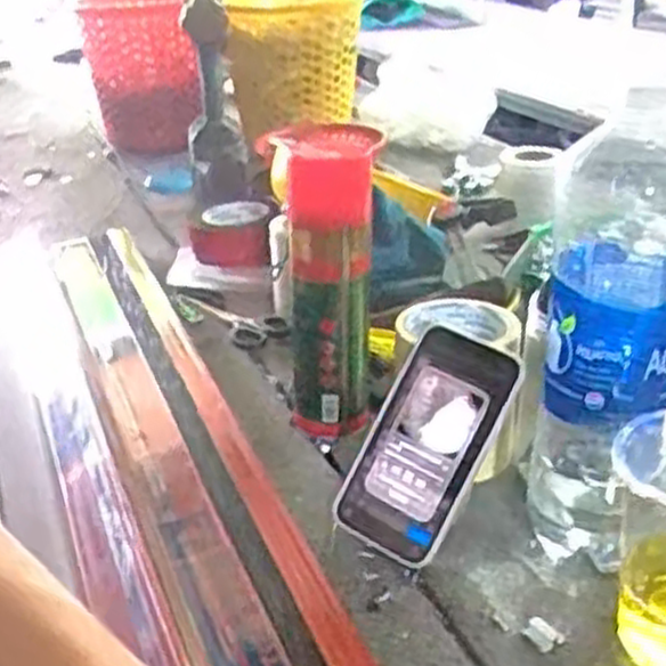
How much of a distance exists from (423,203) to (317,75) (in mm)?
436

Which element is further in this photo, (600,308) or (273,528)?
(273,528)

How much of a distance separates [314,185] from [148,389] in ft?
0.83

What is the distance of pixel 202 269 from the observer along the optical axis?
41.85 inches

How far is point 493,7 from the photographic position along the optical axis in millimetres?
2329

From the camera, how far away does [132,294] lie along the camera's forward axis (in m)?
0.99

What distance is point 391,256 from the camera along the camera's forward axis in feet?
2.93

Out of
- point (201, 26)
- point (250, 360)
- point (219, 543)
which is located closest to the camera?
point (219, 543)

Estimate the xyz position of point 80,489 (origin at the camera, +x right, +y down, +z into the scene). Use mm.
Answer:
(-188, 116, 667)

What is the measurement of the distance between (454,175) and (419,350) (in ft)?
2.42

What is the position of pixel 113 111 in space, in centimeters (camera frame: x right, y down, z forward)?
(-34.2, -34.5, 143.4)

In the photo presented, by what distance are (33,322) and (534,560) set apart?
1.875 ft

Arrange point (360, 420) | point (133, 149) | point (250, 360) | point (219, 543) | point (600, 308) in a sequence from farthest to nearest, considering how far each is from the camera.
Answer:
1. point (133, 149)
2. point (250, 360)
3. point (360, 420)
4. point (219, 543)
5. point (600, 308)

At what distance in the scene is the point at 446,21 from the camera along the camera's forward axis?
8.560 ft

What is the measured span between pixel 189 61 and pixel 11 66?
962 mm

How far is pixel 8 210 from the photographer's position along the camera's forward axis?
129.5 cm

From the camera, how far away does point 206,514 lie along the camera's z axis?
2.118 feet

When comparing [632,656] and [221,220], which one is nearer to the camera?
[632,656]

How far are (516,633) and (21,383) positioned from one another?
0.52 metres

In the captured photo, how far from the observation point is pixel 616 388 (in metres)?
0.55

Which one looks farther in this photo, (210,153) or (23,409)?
(210,153)

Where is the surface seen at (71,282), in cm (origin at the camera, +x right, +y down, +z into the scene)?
(-29.6, -5.7, 102.9)

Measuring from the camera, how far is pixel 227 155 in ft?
3.88
